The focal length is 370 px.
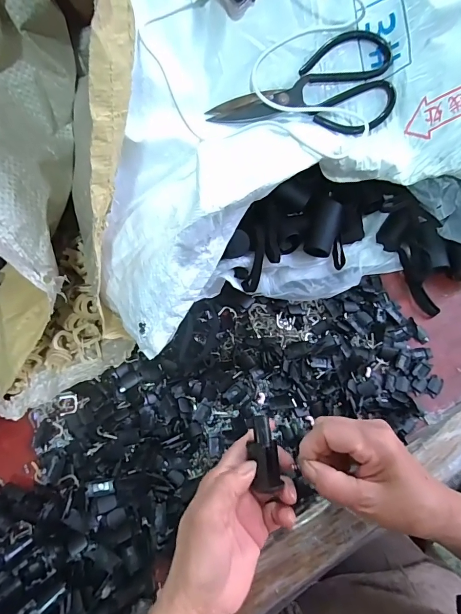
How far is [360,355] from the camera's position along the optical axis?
1.301 feet

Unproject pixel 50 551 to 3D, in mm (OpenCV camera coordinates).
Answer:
(-144, 196, 298)

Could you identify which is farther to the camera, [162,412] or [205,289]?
[205,289]

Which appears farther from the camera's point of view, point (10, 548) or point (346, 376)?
point (346, 376)

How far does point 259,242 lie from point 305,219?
0.282 feet

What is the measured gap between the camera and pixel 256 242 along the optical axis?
1.366 feet

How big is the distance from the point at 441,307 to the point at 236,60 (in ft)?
1.185

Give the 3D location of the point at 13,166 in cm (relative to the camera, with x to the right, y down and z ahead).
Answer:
(-17.4, -11.3, 29.9)

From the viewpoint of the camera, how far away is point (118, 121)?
255 millimetres

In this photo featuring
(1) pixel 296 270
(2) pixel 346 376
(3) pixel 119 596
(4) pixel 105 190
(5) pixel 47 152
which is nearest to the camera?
(4) pixel 105 190

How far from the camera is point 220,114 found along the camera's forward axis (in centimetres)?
41.9

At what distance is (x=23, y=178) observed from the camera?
11.98 inches

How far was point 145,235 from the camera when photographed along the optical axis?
349mm

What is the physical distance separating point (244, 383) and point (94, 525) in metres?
0.180

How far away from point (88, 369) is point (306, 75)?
0.392 m

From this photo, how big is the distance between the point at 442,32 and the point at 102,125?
0.375m

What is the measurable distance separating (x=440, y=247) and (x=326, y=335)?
178 mm

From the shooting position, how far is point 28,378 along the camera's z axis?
37.6 centimetres

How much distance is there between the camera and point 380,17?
1.309 feet

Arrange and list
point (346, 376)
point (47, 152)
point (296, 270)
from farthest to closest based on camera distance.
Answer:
point (296, 270) > point (346, 376) > point (47, 152)

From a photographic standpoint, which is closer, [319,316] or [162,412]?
[162,412]

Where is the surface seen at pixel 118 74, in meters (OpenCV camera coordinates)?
(-0.071, -0.149, 0.238)

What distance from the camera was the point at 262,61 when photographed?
1.322ft
